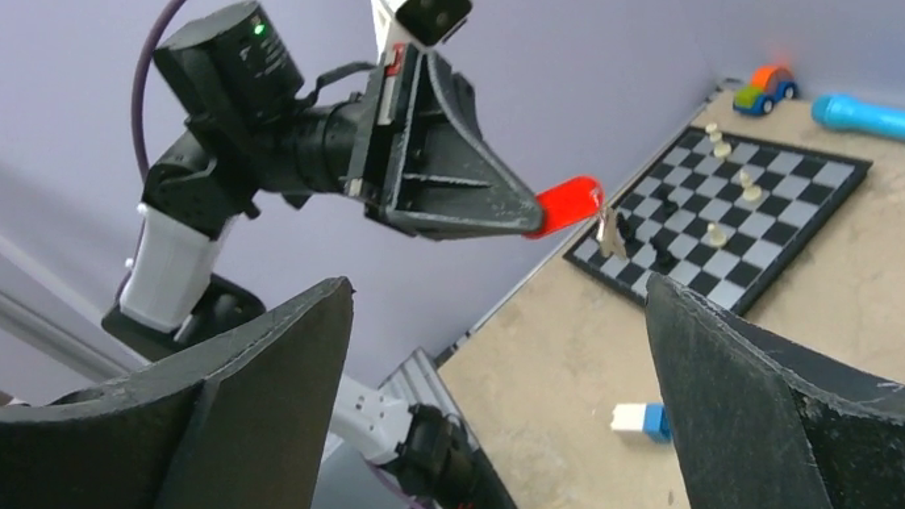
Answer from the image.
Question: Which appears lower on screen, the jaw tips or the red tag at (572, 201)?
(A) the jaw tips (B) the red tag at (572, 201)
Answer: A

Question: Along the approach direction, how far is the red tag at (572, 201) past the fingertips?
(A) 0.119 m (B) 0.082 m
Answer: A

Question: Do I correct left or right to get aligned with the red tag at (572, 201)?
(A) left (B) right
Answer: B

